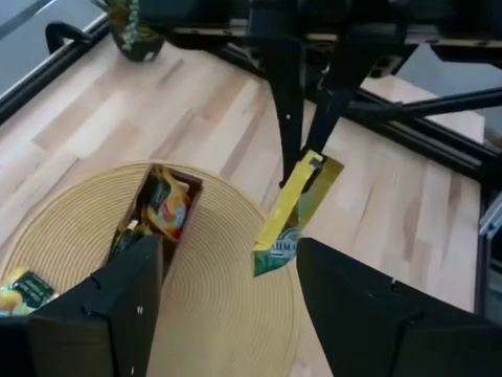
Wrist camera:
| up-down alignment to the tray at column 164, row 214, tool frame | 0.104 meters down |
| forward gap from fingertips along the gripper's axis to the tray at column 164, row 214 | 0.267 meters |
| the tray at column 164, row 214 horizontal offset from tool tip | 0.057 meters left |
